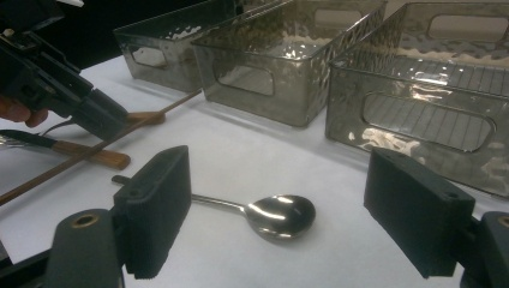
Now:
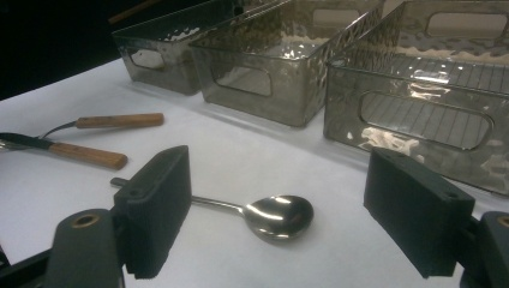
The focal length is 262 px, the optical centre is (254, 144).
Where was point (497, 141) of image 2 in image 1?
[498, 143]
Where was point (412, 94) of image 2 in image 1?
[414, 95]
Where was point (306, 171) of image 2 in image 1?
[308, 171]
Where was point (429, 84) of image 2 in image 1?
[432, 86]
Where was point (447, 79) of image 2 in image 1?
[447, 81]
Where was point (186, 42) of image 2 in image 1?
[188, 41]
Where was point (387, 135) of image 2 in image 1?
[388, 136]
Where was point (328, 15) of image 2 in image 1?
[330, 15]
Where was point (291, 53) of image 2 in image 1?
[292, 53]
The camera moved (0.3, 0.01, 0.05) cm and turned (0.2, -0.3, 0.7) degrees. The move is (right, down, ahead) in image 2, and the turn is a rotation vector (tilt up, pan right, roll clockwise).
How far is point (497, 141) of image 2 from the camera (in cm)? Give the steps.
In image 1: (498, 143)
Lens distortion: small
With the camera's turn undone = (498, 143) rotated by (-0.2, 0.3, -0.7) degrees = (501, 141)
Disparity in x = 501 − 497 = 4 px, too small to triangulate
Depth by eye ≈ 16.8 cm
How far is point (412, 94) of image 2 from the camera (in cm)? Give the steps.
In image 1: (414, 95)
Lens distortion: small
With the camera's turn undone = (414, 95) rotated by (-0.2, 0.3, -0.7) degrees = (415, 94)
Disparity in x = 415 − 412 = 3 px, too small to triangulate
Depth by eye ≈ 18.5 cm
